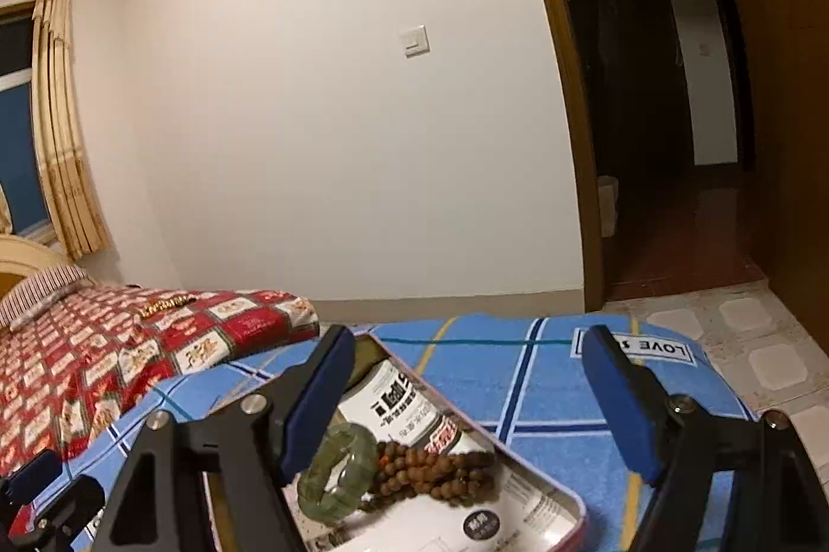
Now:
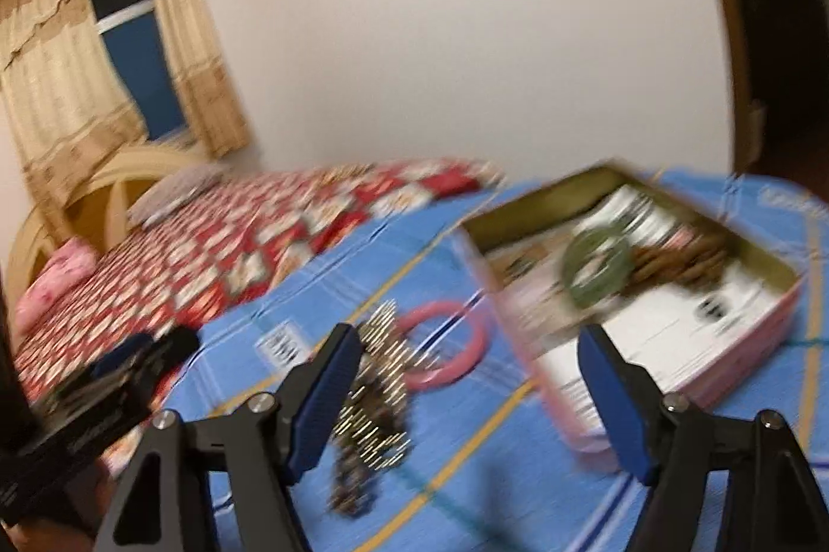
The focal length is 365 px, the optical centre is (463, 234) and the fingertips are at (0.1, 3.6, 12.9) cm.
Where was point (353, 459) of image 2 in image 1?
out of view
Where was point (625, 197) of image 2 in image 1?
[392, 373]
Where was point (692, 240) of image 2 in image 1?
[451, 444]
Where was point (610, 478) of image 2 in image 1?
out of view
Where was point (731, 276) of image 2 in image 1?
[502, 486]
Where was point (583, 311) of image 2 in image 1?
[330, 524]
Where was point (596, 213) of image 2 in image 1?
[362, 390]
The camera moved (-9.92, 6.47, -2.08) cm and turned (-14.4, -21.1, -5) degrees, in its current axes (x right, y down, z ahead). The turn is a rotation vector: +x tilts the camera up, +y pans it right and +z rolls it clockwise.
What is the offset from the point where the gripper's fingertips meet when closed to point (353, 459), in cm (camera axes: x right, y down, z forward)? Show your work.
Same point in image 1: out of view, so can't triangulate
Estimated depth ≈ 15.9 cm
Right of the camera ≈ -5.7 cm
Down from the camera ≈ 11.8 cm
From the fingertips = (right, down, depth) - fingertips = (-5.7, 11.8, 15.9) - (0.1, 3.6, 12.9) = (-5.8, 8.2, 3.0) cm
If I closed now, would that point be between the fingertips? no
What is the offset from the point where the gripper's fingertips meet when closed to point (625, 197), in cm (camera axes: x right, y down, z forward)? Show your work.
Same point in image 1: (392, 373)
Lens distortion: too large to triangulate
Estimated depth ≈ 28.7 cm
Right of the camera ≈ 13.8 cm
Down from the camera ≈ -3.2 cm
From the fingertips = (right, down, depth) - fingertips = (13.8, -3.2, 28.7) - (0.1, 3.6, 12.9) = (13.7, -6.8, 15.8) cm
If I closed now, would that point be between the fingertips? no
